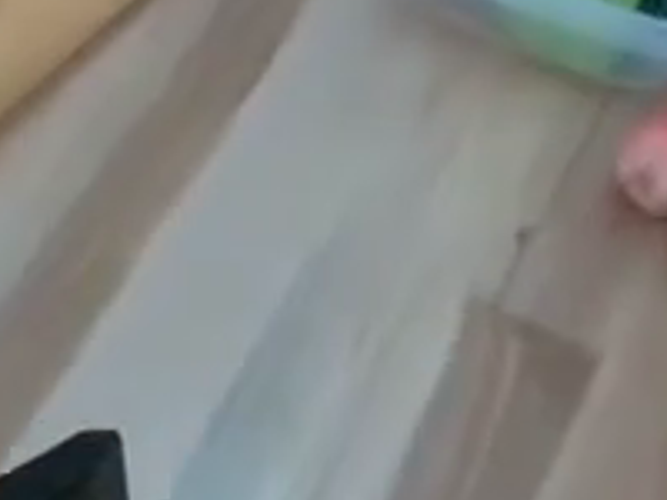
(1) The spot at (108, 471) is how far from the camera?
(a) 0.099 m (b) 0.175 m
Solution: a
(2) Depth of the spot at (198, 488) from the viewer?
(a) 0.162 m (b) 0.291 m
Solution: b
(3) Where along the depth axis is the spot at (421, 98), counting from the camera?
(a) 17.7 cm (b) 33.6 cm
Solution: b
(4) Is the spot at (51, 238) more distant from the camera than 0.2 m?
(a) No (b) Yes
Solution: b
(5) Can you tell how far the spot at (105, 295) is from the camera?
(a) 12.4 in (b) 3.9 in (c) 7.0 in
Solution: a
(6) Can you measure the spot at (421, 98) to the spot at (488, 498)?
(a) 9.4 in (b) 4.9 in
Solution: b
